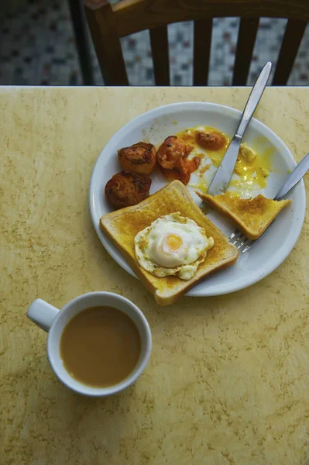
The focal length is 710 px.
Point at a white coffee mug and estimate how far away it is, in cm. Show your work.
Location: (70, 311)
Edges: (27, 311), (148, 359)
Size in the image = sqrt((148 - 27)^2 + (359 - 311)^2) = 130 px
Physical size: about 11.4 cm
Distance = focal length * physical size / size in the image = 710 * 11.4 / 130 = 62.3 cm
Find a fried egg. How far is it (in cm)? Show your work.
Location: (172, 246)
Edges: (135, 249), (213, 242)
Size in the image = sqrt((213 - 135)^2 + (249 - 242)^2) = 78 px
Physical size: about 7.7 cm
Distance = focal length * physical size / size in the image = 710 * 7.7 / 78 = 70.1 cm
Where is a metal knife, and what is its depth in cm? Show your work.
Location: (238, 137)
Edges: (214, 194), (269, 61)
Size in the image = sqrt((269 - 214)^2 + (194 - 61)^2) = 144 px
Physical size: about 15.6 cm
Distance = focal length * physical size / size in the image = 710 * 15.6 / 144 = 76.9 cm
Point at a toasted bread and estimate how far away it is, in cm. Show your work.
Location: (145, 218)
Edges: (118, 210), (219, 269)
Size in the image = sqrt((219 - 118)^2 + (269 - 210)^2) = 117 px
Physical size: about 11.8 cm
Distance = focal length * physical size / size in the image = 710 * 11.8 / 117 = 71.6 cm
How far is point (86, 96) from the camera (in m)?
0.82
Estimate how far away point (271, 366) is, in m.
0.68
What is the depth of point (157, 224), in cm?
71.3
